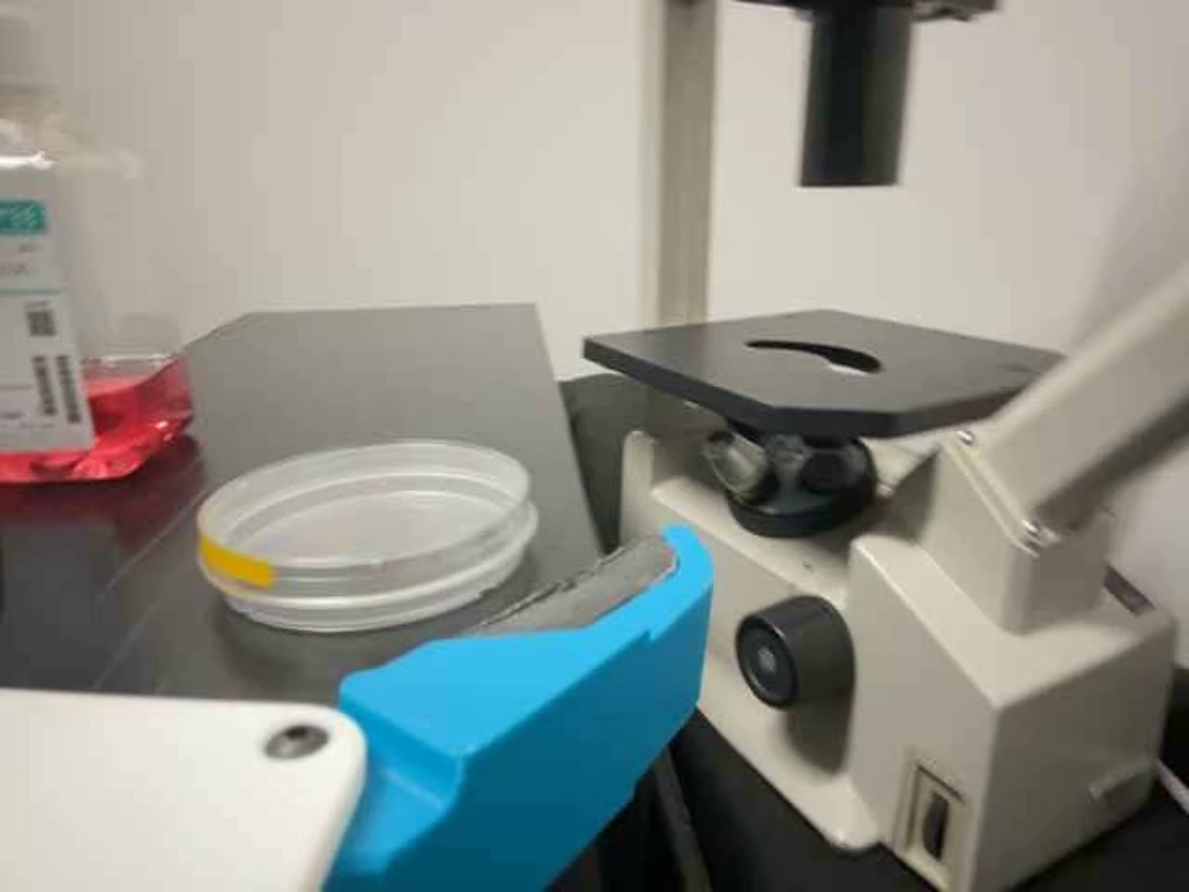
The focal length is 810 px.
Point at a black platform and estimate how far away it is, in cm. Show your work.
Position in the image: (823, 372)
Endpoints: (607, 367), (1031, 379)
Span in the image = √((1031 − 607)² + (379 − 367)²) = 424 px
True span ≈ 18.8 cm
Distance = focal length × true span ÷ span in the image = 810 × 18.8 ÷ 424 = 35.9 cm
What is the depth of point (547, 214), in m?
1.08
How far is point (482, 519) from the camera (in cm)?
25.4
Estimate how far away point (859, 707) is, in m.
0.34
